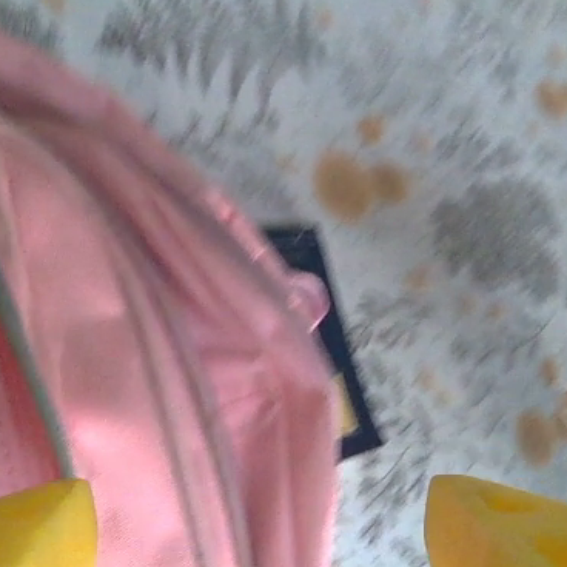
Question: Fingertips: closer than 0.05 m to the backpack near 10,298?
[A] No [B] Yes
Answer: [A]

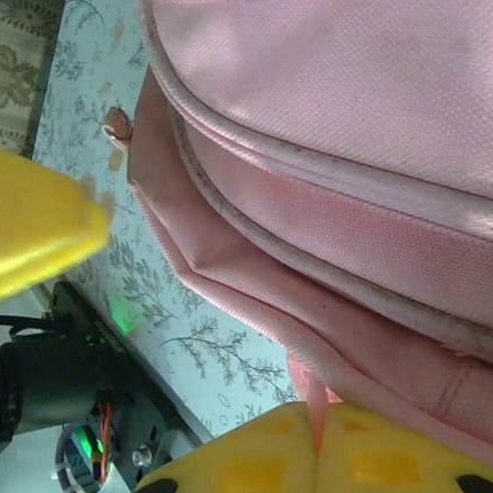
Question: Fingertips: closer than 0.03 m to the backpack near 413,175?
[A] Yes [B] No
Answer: [B]

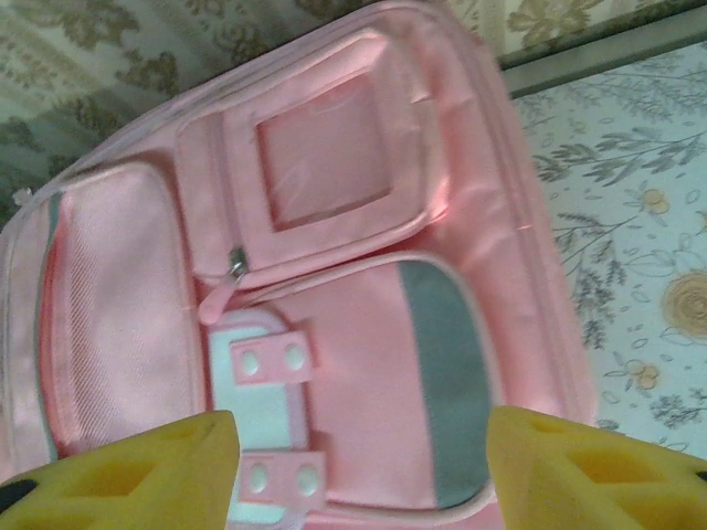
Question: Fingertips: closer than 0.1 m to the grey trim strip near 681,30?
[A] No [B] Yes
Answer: [A]

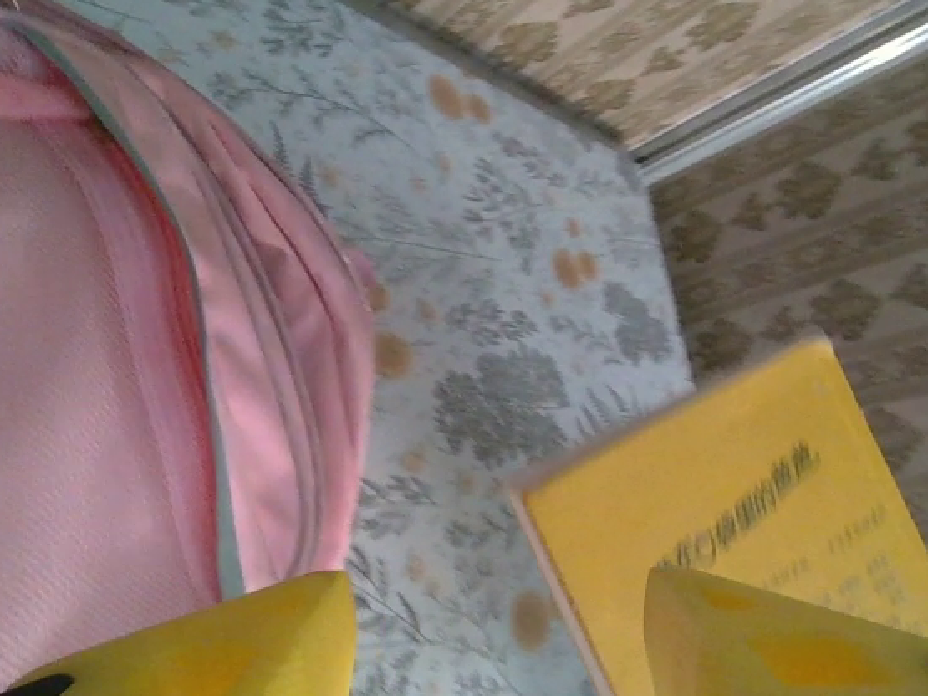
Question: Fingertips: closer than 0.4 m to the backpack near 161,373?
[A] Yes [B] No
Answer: [A]

